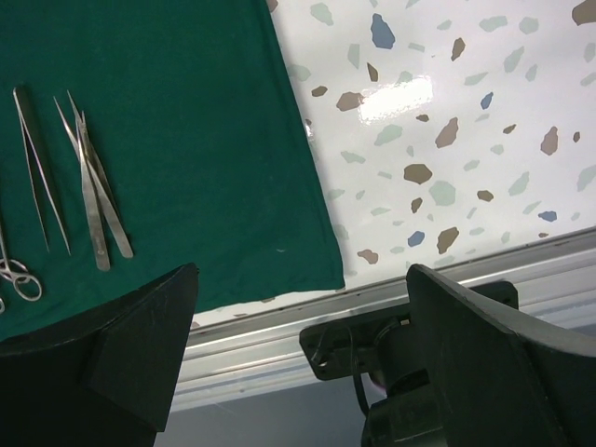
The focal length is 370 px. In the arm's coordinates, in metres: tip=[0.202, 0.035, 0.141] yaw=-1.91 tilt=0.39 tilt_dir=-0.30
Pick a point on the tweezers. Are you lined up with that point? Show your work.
Tweezers: pixel (30, 129)
Going straight down, the gripper lands at: (306, 169)
Error right in the image ≈ -0.190 m
Error up in the image ≈ 0.031 m
Image right, in the arm's axes = (cos(yaw), sin(yaw)) = (cos(-1.91), sin(-1.91)) = (-0.333, -0.943)
Image up, in the arm's axes = (-sin(yaw), cos(yaw)) = (0.943, -0.333)
Move = error right * image right + error up * image up = -0.190 * (-0.333, -0.943) + 0.031 * (0.943, -0.333) = (0.093, 0.169) m
Target = tip + move = (0.202, 0.035) + (0.093, 0.169) = (0.295, 0.204) m
Distance to move = sqrt(0.093^2 + 0.169^2) = 0.193 m
Lined up (within 0.02 m)? 0.193 >= 0.02, so no
